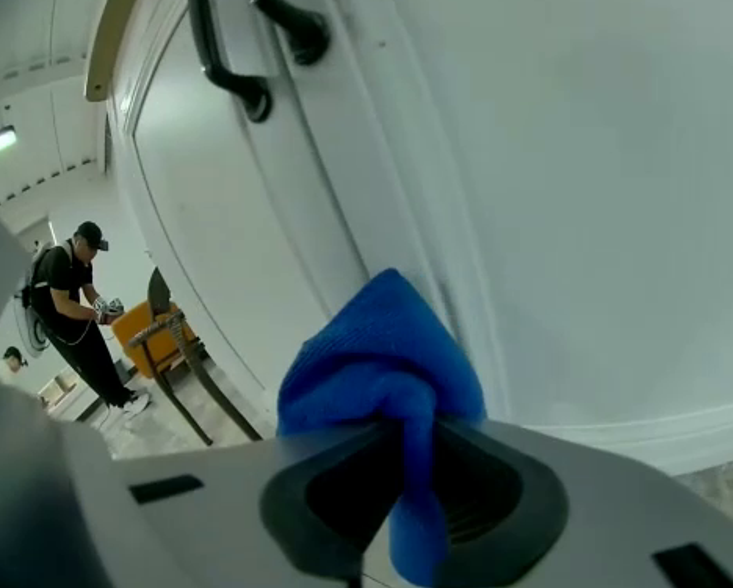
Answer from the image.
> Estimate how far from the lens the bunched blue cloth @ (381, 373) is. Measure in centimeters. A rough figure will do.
10
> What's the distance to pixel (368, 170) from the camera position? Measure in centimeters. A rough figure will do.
9
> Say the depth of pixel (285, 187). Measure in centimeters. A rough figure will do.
12
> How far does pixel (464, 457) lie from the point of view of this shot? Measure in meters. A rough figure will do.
0.07
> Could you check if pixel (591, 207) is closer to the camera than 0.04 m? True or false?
False
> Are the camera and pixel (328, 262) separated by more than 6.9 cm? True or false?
True
